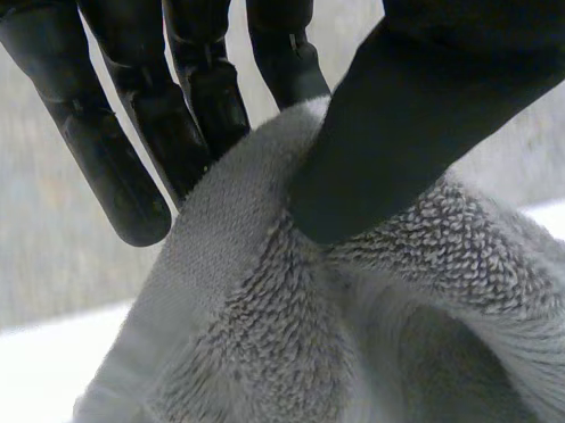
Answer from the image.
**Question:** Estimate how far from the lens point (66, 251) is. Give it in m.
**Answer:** 0.518 meters

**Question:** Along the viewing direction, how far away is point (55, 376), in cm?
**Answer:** 38.8 centimeters

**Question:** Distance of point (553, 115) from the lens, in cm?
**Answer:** 76.9 centimeters

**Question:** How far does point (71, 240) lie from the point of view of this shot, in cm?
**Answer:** 51.9 centimeters

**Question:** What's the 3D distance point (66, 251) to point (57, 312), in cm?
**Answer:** 7.4 centimeters

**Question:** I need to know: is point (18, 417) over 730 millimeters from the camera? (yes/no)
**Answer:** no

